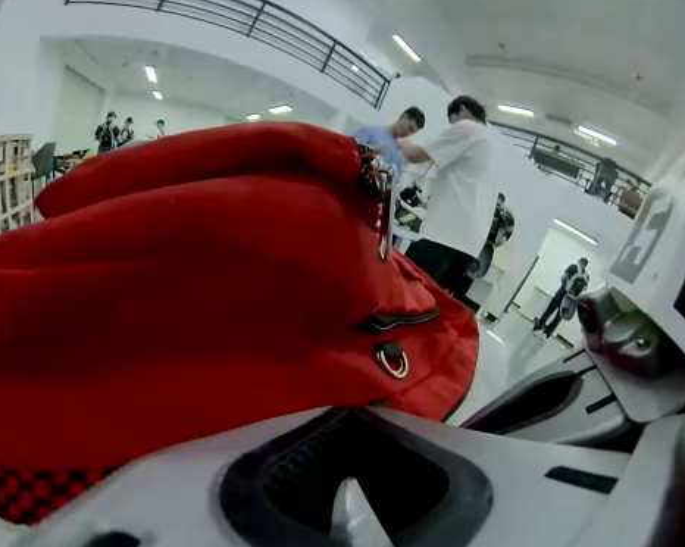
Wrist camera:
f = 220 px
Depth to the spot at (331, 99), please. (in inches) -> 147.5 inches.
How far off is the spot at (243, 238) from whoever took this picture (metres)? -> 0.096 metres.
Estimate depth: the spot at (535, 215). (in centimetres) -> 252.6 centimetres.
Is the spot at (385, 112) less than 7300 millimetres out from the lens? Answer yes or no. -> Yes.
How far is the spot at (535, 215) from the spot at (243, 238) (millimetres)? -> 3768 millimetres.
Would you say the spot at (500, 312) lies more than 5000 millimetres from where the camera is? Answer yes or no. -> No.
